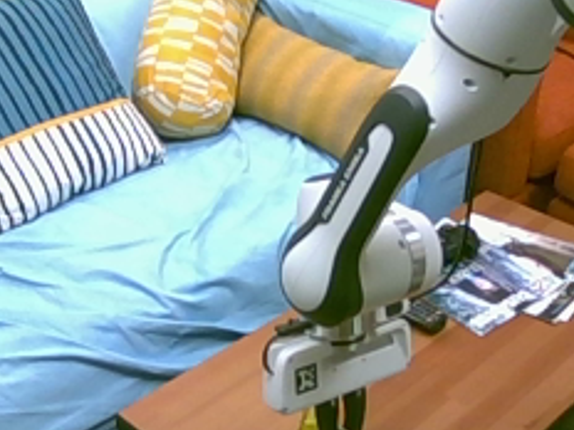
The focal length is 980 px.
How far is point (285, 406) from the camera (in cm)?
107.2
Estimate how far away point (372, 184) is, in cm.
87.9
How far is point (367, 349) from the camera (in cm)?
113.7
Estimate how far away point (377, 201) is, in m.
0.880
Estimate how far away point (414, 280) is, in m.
0.990
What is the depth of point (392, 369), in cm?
116.7
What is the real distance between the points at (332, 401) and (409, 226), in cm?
24.4
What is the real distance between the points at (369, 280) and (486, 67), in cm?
22.9
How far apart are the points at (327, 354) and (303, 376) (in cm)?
4.1
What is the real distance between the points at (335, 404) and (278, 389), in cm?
9.2
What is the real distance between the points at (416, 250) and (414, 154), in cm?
15.0
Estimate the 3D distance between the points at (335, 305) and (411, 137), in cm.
18.0
